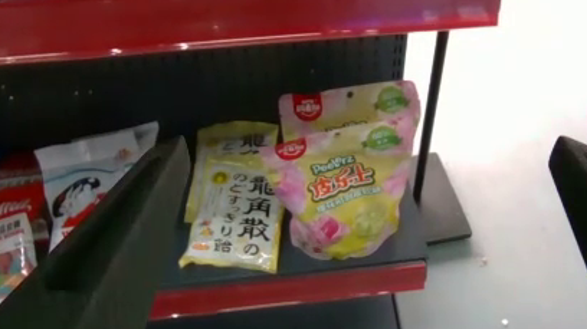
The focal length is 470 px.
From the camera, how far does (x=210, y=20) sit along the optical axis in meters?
0.318

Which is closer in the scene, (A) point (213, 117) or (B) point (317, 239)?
(B) point (317, 239)

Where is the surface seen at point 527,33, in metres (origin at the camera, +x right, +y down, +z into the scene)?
(0.937, -0.526, 1.840)

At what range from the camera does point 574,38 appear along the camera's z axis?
1813mm

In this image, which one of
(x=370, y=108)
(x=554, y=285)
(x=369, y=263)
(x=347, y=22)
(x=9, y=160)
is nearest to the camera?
(x=347, y=22)

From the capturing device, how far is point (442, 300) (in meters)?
1.204

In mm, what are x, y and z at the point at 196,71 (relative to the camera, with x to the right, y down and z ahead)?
(-156, -152, 788)

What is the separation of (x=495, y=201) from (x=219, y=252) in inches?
39.72

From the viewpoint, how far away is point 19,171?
0.767m

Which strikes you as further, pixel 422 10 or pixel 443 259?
pixel 443 259

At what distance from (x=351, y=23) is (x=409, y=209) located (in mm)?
442

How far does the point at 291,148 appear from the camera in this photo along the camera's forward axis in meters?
0.536

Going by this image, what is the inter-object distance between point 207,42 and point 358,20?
0.337ft

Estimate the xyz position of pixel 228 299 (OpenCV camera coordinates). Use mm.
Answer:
(-89, 186, 662)

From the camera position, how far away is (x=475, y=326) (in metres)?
1.157

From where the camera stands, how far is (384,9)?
32.1 centimetres

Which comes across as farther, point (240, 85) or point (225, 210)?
point (240, 85)

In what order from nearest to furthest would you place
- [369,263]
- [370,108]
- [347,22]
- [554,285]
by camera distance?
1. [347,22]
2. [370,108]
3. [369,263]
4. [554,285]

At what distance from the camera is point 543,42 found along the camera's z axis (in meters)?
1.807

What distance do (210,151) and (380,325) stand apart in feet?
1.742

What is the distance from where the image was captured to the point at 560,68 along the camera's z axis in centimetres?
171.9

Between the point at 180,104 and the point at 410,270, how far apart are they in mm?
464

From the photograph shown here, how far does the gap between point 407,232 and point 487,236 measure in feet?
2.404
